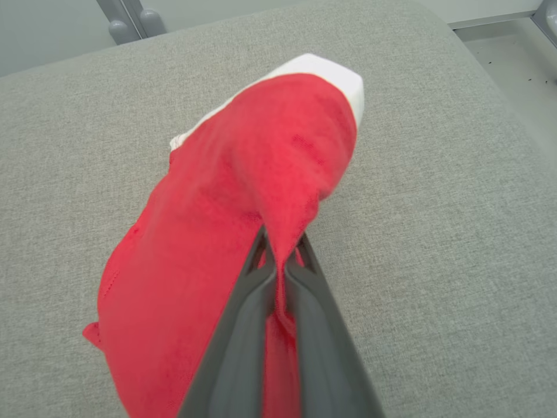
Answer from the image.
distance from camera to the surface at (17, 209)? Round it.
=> 21 centimetres
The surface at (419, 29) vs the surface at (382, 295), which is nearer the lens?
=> The surface at (382, 295)
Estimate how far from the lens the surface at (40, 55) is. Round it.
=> 53 centimetres
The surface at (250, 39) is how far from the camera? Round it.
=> 27 centimetres
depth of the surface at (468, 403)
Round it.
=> 14 centimetres
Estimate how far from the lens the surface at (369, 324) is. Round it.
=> 16 centimetres
